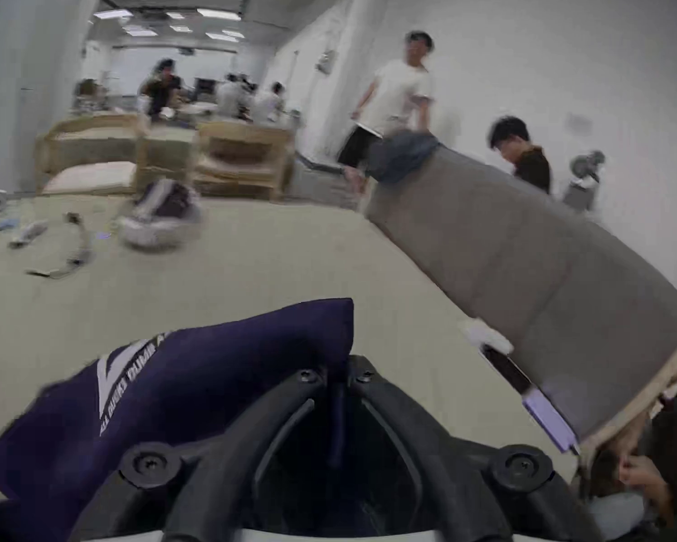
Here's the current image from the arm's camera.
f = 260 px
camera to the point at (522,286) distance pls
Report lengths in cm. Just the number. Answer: 49.9
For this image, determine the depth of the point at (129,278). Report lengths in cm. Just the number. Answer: 40.6
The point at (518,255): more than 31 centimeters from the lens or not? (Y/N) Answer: Y
